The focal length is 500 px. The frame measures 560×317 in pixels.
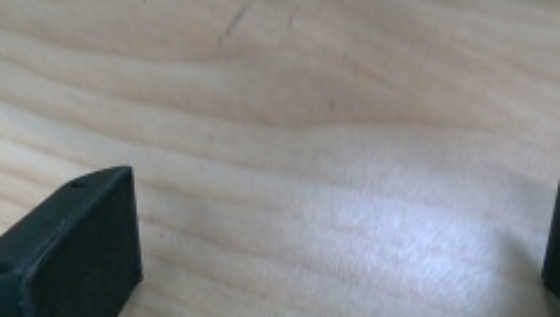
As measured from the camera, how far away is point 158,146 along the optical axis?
8.9cm

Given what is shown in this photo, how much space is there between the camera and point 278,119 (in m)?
0.09

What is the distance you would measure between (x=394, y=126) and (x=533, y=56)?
33mm

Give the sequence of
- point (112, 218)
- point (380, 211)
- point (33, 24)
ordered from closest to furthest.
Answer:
point (112, 218) < point (380, 211) < point (33, 24)

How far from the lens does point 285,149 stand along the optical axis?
0.09 meters

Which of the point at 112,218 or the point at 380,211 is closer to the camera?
the point at 112,218

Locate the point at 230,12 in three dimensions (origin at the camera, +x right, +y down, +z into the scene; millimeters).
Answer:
(-10, -30, 104)

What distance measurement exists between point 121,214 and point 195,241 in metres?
0.02

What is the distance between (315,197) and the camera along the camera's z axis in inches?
3.28

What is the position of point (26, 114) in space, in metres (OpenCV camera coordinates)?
(-0.046, -0.008, 0.093)

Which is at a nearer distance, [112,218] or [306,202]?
[112,218]

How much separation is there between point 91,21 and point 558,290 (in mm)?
97

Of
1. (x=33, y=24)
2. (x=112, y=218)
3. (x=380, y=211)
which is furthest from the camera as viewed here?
(x=33, y=24)

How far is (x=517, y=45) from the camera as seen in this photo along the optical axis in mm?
98

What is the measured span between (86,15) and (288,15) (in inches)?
1.64

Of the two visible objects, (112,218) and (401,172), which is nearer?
(112,218)

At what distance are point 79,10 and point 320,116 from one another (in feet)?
0.18

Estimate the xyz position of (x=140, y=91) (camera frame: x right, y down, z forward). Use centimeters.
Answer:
(-2.6, -1.3, 9.5)

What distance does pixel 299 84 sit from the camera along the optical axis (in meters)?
0.10

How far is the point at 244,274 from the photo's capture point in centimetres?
7.7

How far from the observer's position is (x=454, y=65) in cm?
9.6

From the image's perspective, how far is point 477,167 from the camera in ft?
0.28
